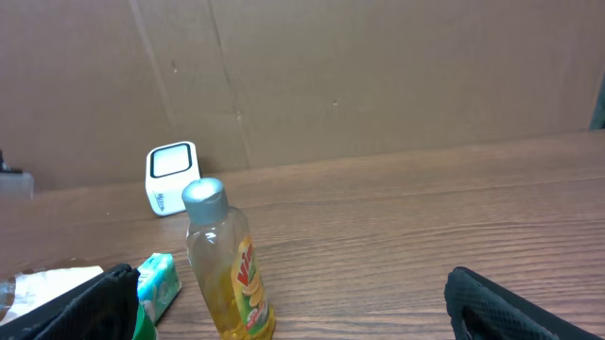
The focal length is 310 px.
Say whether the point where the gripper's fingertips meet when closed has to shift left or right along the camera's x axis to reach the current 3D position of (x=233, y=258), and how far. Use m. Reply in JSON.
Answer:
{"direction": "left", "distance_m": 0.051}

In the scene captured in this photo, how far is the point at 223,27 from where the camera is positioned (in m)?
0.55

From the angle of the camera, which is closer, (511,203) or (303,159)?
(511,203)

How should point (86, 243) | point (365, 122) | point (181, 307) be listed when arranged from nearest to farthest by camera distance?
1. point (181, 307)
2. point (86, 243)
3. point (365, 122)

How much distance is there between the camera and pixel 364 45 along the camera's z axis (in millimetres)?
543

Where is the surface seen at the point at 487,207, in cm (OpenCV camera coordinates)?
(25.5, 5.2, 41.4)

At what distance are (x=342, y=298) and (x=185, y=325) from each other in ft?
0.54

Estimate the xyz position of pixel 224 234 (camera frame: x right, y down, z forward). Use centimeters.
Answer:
(-5.6, 4.9, 22.9)

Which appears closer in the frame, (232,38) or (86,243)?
(86,243)

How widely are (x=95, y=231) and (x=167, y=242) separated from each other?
0.16 m

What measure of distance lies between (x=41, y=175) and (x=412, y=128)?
851mm

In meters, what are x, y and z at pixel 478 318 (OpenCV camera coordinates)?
(0.046, 0.039, 0.079)

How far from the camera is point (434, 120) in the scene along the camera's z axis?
593mm

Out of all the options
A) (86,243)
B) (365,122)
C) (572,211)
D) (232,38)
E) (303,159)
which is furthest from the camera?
(303,159)

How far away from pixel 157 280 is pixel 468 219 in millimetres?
381

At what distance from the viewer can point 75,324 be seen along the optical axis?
0.07 meters

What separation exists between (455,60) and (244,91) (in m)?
0.39

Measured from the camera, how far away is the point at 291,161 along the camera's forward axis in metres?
0.65

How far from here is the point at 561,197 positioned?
1.343 ft

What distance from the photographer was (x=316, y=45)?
21.62 inches

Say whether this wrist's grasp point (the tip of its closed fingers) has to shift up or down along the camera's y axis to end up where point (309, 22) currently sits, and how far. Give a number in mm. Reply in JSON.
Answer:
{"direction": "up", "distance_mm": 291}

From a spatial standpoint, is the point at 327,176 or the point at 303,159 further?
the point at 303,159

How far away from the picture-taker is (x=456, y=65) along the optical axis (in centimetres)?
54.7

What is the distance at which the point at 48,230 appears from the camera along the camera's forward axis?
544 millimetres

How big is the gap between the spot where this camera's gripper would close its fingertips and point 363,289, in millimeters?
254

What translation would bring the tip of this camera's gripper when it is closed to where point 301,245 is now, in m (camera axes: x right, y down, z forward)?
(0.002, 0.066, 0.309)

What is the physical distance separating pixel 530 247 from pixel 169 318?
403mm
